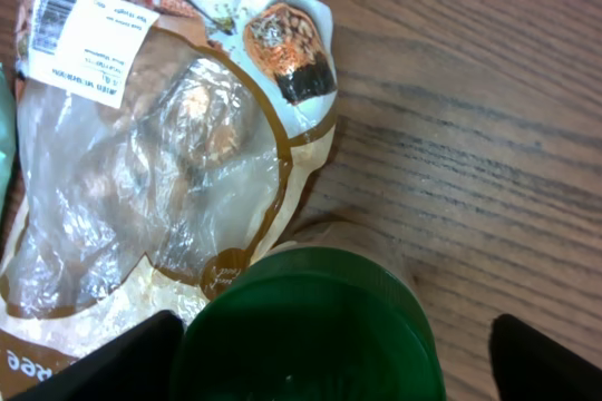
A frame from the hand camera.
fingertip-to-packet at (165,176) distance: 9 cm
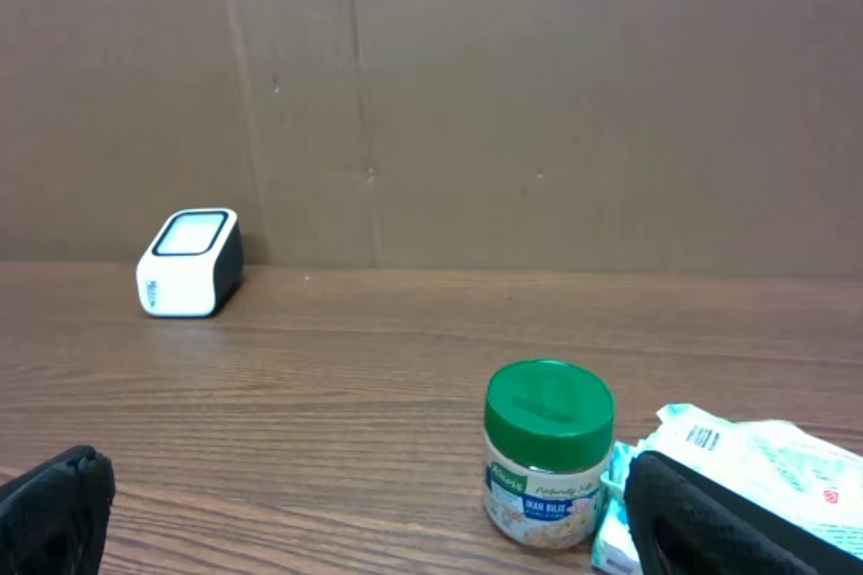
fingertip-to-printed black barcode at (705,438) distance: 24 cm
